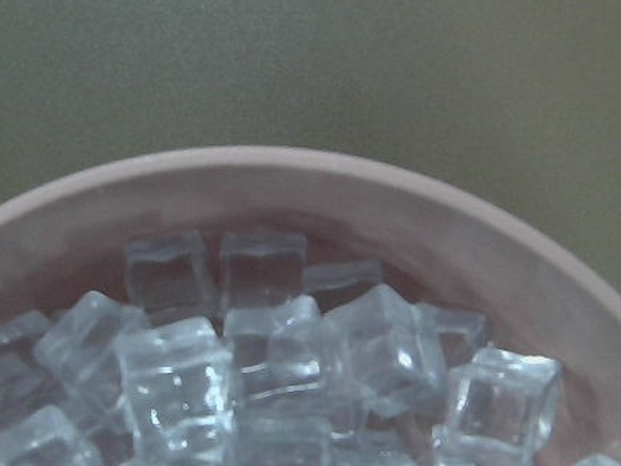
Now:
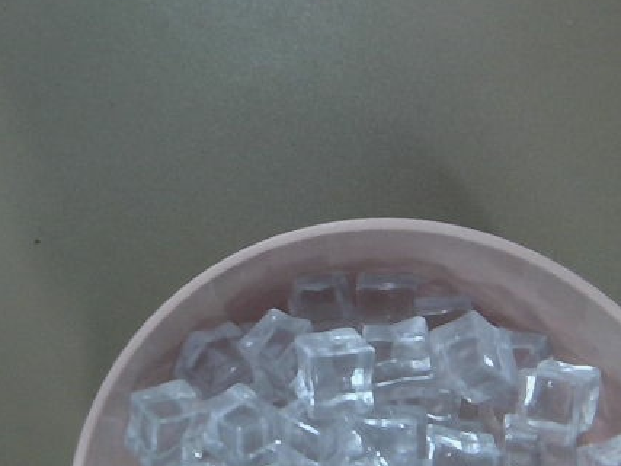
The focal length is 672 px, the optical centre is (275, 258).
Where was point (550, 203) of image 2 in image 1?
[487, 132]
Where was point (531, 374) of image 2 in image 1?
[465, 376]
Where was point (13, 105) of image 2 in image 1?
out of view
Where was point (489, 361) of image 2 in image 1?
[405, 358]
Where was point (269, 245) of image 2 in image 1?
[49, 194]
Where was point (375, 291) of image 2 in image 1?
[247, 259]
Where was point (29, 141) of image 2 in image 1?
out of view
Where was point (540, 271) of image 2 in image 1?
[479, 225]
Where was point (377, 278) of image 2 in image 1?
[249, 240]
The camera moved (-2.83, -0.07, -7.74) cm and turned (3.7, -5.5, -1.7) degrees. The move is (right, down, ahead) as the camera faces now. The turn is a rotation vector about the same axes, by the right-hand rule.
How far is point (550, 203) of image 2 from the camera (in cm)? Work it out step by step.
In image 1: (487, 132)
Lens distortion: small
Without the rotation = (487, 132) rotated by (-3.7, 5.5, 1.7) degrees = (561, 180)
Shift in y = 180 - 203 = -23 px
Pixels from centre = 180 - 258 = -78 px
Depth = (focal length × move down - pixels from centre × move ahead) / shift = (672 × (-0.07) - (-78) × (-7.74)) / (-23) = (-47.04 - 603.72) / (-23) = -650.76 / (-23) = 28.3 cm
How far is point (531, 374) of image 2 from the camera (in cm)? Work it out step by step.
In image 1: (465, 376)
Lens distortion: small
Without the rotation = (465, 376) rotated by (-3.7, 5.5, 1.7) degrees = (536, 433)
Shift in y = 433 - 374 = 59 px
Pixels from centre = 433 - 258 = 175 px
Depth = (focal length × move down - pixels from centre × move ahead) / shift = (672 × (-0.07) - 175 × (-7.74)) / 59 = (-47.04 - (-1354.5)) / 59 = 1307.46 / 59 = 22.2 cm
